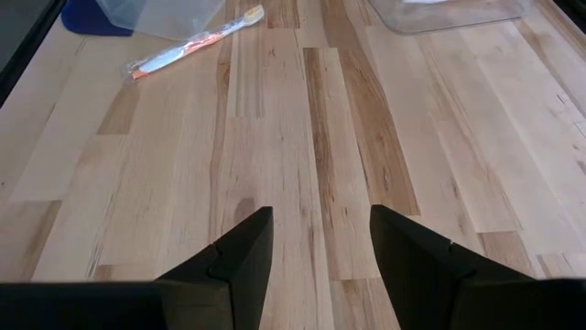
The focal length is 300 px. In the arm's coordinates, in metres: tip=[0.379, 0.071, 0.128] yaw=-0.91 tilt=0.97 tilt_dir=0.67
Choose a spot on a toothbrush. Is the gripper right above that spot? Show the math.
Toothbrush: at (206, 38)
Where the gripper would land: (314, 294)
Gap right in the image ≈ -0.128 m
Gap up in the image ≈ 0.288 m
Image right, in the arm's axes = (cos(yaw), sin(yaw)) = (cos(-0.91), sin(-0.91)) = (0.614, -0.790)
Image up, in the arm's axes = (-sin(yaw), cos(yaw)) = (0.790, 0.614)
Move = gap right · image right + gap up · image up = -0.128 · (0.614, -0.790) + 0.288 · (0.790, 0.614) = (0.149, 0.278) m
New position = tip + move = (0.379, 0.071) + (0.149, 0.278) = (0.528, 0.349) m
Distance to move = √(0.149² + 0.278²) = 0.315 m
Lined up (within 0.02 m)? 0.315 ≥ 0.02, so no
